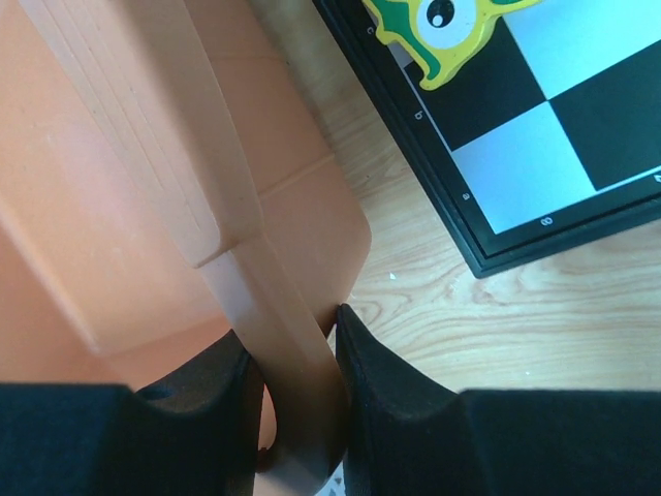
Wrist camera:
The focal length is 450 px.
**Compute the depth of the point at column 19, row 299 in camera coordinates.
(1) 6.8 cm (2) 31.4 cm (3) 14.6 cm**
2

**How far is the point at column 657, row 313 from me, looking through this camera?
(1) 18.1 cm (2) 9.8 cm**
1

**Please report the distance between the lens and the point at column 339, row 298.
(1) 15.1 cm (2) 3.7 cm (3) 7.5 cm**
1

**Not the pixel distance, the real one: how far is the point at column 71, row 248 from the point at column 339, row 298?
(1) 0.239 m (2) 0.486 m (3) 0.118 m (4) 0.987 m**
1

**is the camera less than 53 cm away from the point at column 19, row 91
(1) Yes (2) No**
1

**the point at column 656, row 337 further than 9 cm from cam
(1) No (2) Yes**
2

